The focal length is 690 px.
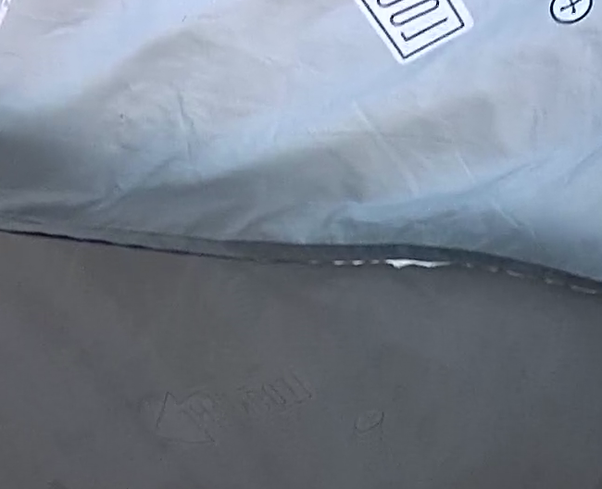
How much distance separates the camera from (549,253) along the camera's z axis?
463 mm

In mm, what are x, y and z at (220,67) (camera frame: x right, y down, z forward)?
(-46, -100, 381)

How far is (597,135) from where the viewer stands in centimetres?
41.9

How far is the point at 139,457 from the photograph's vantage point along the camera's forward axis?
265 millimetres

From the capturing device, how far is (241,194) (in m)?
0.414

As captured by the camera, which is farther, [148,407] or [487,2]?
[487,2]

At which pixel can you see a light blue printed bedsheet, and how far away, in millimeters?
(370,17), 368 millimeters

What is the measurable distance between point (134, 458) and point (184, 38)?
225mm

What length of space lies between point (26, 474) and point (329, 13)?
270mm

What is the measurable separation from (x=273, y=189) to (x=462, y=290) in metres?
0.131

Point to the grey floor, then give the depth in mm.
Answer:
(363,407), 319 mm

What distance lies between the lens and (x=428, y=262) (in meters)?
0.436

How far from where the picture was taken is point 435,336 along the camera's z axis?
14.91 inches

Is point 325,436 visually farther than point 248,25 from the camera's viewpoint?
No

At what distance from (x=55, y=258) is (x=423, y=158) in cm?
22.2

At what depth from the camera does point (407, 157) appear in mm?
418

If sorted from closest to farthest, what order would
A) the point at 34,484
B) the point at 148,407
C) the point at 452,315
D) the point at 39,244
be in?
the point at 34,484 → the point at 148,407 → the point at 39,244 → the point at 452,315

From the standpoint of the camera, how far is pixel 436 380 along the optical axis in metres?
0.348

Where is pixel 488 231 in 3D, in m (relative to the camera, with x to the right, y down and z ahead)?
(0.122, -0.010, 0.448)
